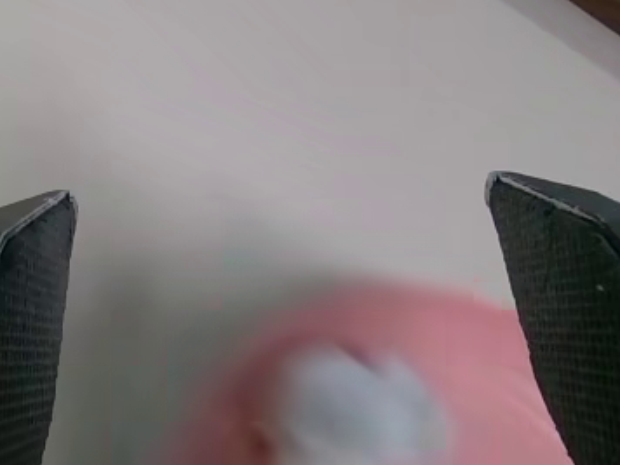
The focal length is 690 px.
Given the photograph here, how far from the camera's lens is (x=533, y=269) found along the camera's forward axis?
9.5cm

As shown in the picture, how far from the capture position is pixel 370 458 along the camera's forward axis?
17.9 centimetres

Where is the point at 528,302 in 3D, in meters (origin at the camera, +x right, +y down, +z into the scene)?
(0.029, 0.009, 0.097)

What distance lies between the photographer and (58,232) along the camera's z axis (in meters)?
0.091

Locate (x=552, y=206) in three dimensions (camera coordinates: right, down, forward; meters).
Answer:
(0.029, -0.003, 0.088)

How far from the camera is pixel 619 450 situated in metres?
0.077

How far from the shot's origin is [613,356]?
7.7 centimetres

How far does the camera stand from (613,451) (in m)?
0.078

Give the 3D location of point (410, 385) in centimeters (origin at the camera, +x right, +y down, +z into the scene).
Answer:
(2.6, 4.0, 19.3)

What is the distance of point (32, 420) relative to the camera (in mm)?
76

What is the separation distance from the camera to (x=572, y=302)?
0.084 m

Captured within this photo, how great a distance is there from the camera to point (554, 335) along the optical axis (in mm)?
89
